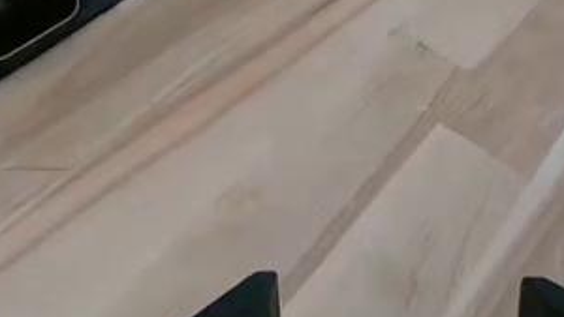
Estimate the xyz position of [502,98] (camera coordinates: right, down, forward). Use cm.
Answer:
(9.6, -2.6, 25.8)

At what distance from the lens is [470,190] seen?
0.753 ft

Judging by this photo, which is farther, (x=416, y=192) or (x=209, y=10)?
(x=209, y=10)

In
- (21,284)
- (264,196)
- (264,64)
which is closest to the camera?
(21,284)

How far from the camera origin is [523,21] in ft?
0.949

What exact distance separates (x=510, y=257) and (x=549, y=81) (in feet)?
0.318

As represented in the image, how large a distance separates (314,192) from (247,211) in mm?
26

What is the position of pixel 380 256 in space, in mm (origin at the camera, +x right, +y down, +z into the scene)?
(35, 34, 211)

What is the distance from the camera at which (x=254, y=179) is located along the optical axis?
22.6cm

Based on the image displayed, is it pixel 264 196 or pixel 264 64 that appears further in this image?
pixel 264 64

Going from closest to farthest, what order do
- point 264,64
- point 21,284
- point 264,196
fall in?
point 21,284
point 264,196
point 264,64

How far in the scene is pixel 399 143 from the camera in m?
0.240

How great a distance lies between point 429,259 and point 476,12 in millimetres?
139

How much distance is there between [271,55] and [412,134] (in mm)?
69

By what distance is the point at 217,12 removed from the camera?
0.275 metres

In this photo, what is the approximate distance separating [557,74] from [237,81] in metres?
0.145

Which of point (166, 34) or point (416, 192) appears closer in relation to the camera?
point (416, 192)

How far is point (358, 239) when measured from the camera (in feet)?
0.702

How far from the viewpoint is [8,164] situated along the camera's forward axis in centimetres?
22.3

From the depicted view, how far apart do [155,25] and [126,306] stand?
0.126 meters

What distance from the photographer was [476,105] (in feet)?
0.837

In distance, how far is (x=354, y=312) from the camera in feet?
0.650

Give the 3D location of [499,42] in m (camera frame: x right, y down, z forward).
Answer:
(0.102, -0.054, 0.279)
